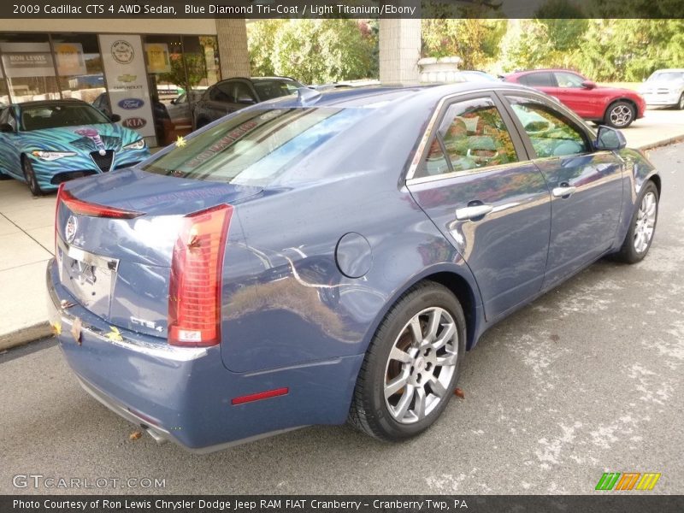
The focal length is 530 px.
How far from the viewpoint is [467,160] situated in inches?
109

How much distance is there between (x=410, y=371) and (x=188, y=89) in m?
13.4

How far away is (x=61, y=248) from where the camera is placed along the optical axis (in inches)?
99.0

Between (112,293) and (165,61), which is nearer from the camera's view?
(112,293)

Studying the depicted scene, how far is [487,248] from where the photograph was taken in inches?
108

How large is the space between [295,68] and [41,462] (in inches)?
1543

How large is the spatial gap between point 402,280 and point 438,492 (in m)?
0.90

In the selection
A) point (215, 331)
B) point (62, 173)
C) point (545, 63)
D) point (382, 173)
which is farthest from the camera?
point (545, 63)

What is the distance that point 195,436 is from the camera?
1933 mm

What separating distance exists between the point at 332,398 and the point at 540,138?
86.7 inches

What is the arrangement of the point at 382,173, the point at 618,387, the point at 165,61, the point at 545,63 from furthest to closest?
the point at 545,63, the point at 165,61, the point at 618,387, the point at 382,173

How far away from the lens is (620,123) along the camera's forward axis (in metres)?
14.3

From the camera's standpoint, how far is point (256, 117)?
3.04 meters

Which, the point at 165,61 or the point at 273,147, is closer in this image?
the point at 273,147

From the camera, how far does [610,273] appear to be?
14.9 feet

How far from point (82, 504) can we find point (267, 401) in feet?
3.20

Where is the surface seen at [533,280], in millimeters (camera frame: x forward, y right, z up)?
(3182, 1146, -146)

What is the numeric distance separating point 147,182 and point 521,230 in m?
1.98

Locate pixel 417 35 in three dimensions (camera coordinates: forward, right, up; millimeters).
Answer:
(12773, 1822, 5321)

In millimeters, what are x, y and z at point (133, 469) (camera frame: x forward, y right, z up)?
(2434, -955, -979)

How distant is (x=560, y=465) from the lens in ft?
7.71

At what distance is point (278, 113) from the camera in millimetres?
2957

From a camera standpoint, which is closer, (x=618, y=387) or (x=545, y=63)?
(x=618, y=387)
